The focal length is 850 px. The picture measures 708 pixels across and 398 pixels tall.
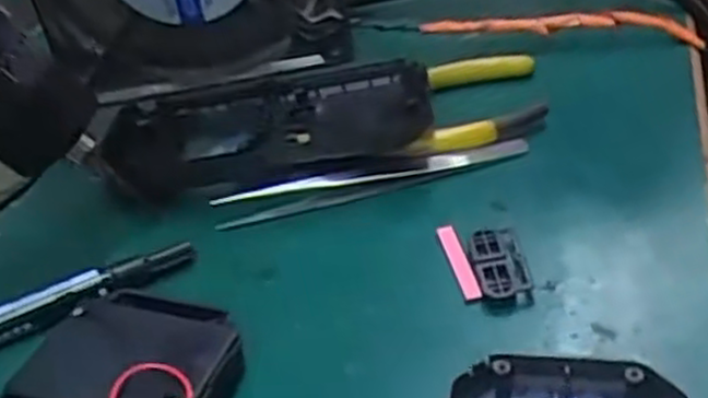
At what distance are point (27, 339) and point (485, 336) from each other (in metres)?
0.13

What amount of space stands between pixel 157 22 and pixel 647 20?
193 mm

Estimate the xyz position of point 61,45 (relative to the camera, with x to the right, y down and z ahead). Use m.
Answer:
(-0.116, -0.061, 0.338)

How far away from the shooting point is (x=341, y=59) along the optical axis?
355 millimetres

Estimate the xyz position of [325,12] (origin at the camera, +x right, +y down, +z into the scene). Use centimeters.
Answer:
(-1.2, -7.5, 34.1)

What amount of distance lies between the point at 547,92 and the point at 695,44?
6.5 centimetres

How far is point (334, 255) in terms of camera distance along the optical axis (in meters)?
0.26

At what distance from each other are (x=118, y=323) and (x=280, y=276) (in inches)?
1.96

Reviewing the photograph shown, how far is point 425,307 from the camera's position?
0.24 m

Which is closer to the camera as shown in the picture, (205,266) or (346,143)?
(205,266)

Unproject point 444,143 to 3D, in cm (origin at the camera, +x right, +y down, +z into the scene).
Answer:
(3.1, -1.9, 29.0)

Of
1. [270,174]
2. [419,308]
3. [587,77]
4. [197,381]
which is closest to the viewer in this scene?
[197,381]

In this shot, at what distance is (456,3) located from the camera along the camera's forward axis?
378 mm

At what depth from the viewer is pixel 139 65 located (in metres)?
0.35

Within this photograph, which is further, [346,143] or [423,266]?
[346,143]

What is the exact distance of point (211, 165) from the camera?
0.28 m

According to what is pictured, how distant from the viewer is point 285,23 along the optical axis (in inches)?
13.64

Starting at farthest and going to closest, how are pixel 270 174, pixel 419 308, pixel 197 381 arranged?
1. pixel 270 174
2. pixel 419 308
3. pixel 197 381

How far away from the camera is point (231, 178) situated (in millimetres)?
279

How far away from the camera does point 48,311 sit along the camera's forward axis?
0.25 metres

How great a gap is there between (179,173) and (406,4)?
0.15m

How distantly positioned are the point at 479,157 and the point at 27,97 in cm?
14.5

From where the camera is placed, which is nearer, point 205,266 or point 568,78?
point 205,266
